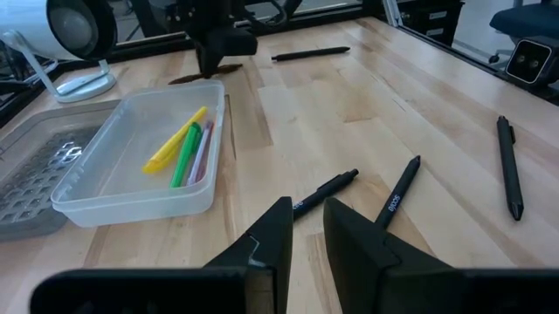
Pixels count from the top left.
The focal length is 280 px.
offset from gripper axis to the black pen at pixel (389,209): right: 79 mm, then down: 64 mm
measured fingertip distance to the green pen at pixel (195,130): 275 mm
lateral correction for the yellow marker at pixel (166,153): left
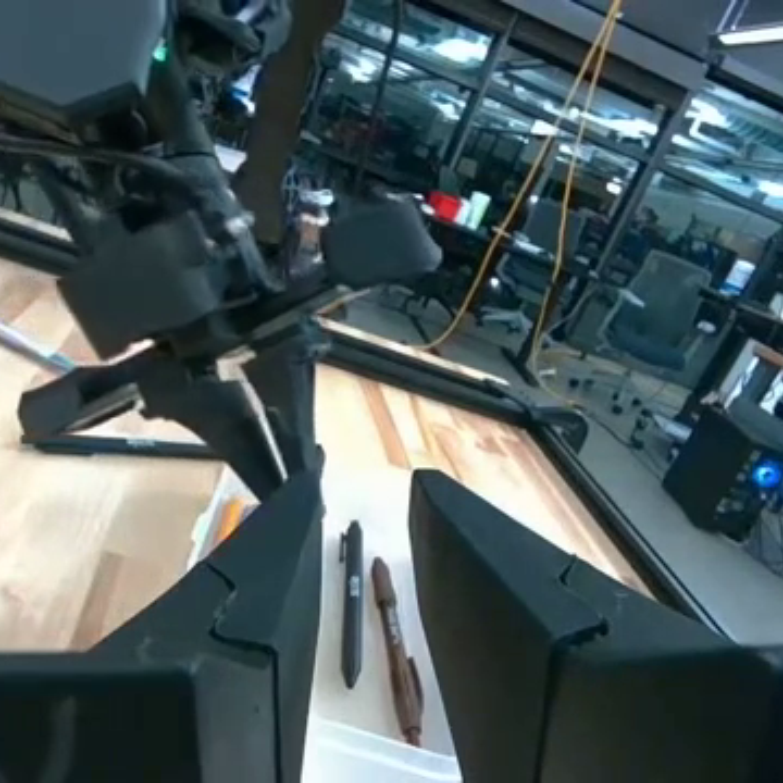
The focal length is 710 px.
measured fingertip distance to the black pen at pixel (349,555): 339 mm
